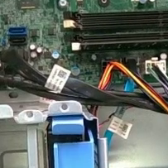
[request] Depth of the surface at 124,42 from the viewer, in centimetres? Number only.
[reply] 28.6
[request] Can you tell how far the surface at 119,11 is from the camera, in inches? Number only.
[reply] 12.4
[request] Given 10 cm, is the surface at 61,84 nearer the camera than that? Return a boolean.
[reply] false
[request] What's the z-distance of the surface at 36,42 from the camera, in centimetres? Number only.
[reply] 30.9
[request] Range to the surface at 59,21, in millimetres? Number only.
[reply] 312
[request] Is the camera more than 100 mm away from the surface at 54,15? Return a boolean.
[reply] true
